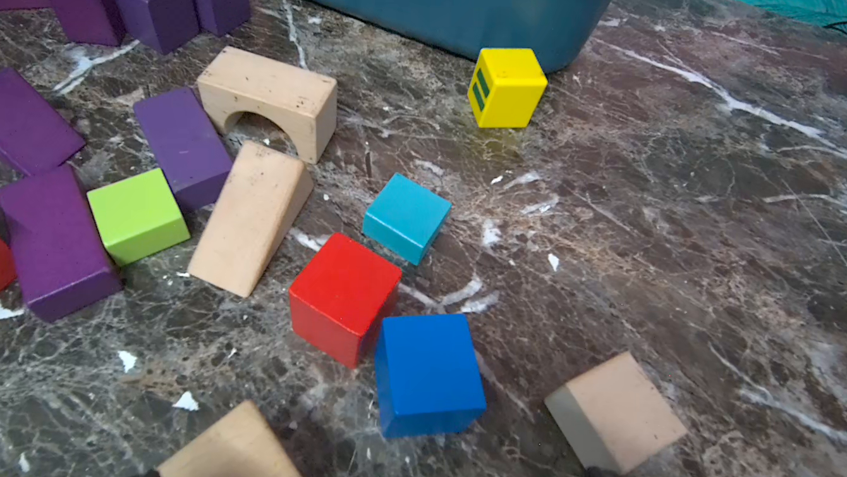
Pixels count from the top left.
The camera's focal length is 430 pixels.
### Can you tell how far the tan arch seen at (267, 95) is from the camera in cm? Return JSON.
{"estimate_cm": 19.7}

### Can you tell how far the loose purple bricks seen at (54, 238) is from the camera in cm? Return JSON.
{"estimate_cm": 16.5}

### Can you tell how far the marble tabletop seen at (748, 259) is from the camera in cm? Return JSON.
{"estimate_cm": 20.7}

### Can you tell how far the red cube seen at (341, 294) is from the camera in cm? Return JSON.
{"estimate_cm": 14.4}

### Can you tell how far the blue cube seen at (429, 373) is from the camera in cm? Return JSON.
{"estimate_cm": 13.3}

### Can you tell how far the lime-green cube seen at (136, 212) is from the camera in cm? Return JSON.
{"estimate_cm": 17.4}

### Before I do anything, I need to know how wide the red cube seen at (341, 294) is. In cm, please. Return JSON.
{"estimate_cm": 3.1}

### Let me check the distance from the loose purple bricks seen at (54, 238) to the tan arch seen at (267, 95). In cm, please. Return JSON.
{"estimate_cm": 10.3}

